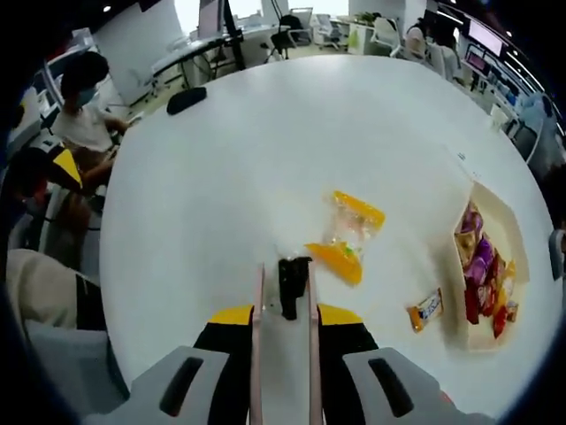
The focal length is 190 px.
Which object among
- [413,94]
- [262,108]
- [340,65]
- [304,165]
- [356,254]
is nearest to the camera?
[356,254]

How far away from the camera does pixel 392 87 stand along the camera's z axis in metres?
0.30

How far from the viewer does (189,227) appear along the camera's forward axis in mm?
180

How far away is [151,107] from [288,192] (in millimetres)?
3588

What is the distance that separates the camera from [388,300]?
0.13 metres

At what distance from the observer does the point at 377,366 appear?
4.4 centimetres

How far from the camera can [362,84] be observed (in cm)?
29.8

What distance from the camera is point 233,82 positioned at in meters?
0.34

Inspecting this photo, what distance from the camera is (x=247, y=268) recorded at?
15.7 centimetres

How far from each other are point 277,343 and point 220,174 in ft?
0.61

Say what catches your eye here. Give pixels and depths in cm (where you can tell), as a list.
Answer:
- beige container (513, 243)
- small orange wrapped snack (424, 310): 11.6 cm
- white table (265, 142): 22.5 cm

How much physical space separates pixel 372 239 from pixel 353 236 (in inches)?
1.15

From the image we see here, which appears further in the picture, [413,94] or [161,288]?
[413,94]

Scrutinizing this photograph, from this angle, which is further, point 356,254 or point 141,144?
point 141,144

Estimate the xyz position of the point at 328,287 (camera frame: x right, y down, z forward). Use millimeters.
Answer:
(35, 56, 144)

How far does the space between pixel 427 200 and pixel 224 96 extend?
1.282ft

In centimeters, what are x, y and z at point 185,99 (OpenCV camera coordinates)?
(-21.5, -25.4, 29.7)

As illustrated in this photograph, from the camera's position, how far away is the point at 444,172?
18.6 centimetres
